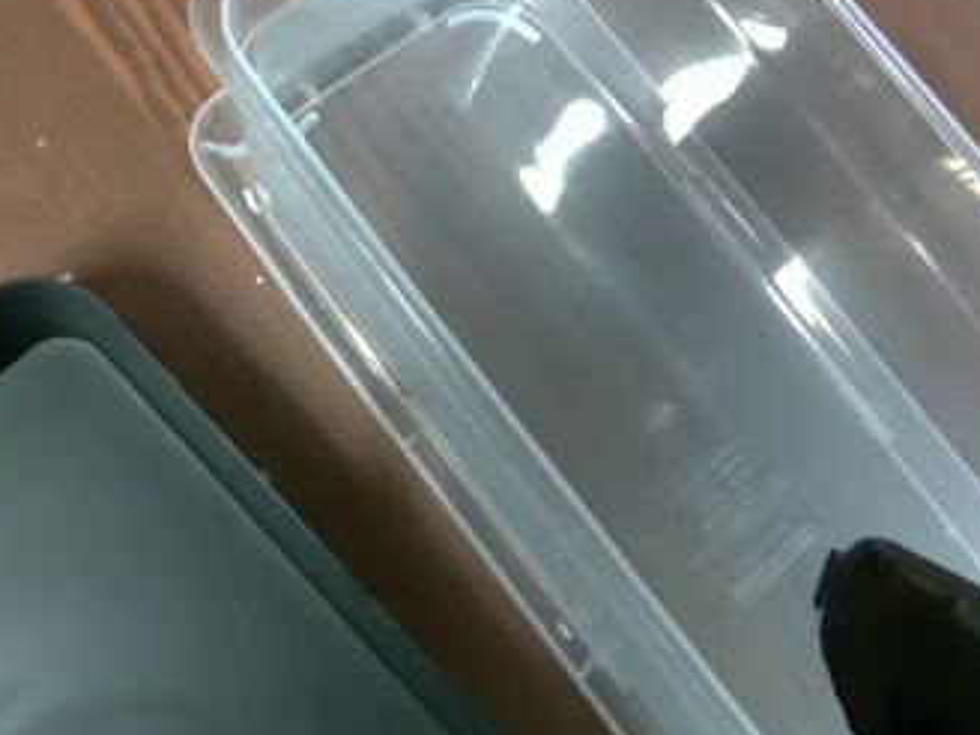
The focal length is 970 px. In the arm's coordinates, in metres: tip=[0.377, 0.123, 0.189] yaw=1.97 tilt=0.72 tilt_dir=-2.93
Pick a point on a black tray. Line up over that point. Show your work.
Black tray: at (88, 554)
Spot straight below the gripper: (247, 535)
Error right in the image: about -0.044 m
Error up in the image: about -0.005 m
Image right, in the arm's axes = (cos(yaw), sin(yaw)) = (cos(1.97), sin(1.97)) = (-0.389, 0.921)
Image up, in the arm's axes = (-sin(yaw), cos(yaw)) = (-0.921, -0.389)
Move = error right * image right + error up * image up = -0.044 * (-0.389, 0.921) + (-0.005) * (-0.921, -0.389) = (0.022, -0.039) m
Goal = tip + move = (0.377, 0.123) + (0.022, -0.039) = (0.399, 0.084) m
Distance to move = sqrt(0.022^2 + (-0.039)^2) = 0.045 m
Lined up to begin with (within 0.02 m)? 0.045 >= 0.02, so no
